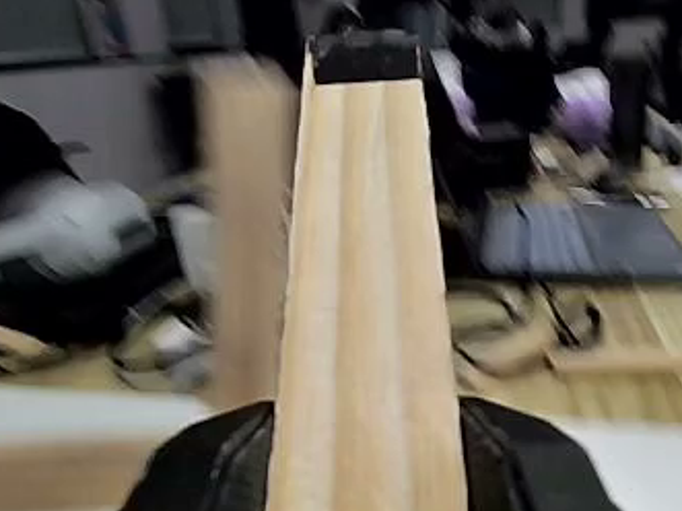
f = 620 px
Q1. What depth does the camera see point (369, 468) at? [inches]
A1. 3.5

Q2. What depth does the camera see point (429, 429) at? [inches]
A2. 3.7

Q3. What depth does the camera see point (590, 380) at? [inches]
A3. 19.4

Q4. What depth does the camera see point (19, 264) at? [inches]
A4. 27.2

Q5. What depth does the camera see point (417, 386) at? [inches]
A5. 4.0

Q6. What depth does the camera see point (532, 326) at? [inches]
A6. 23.2

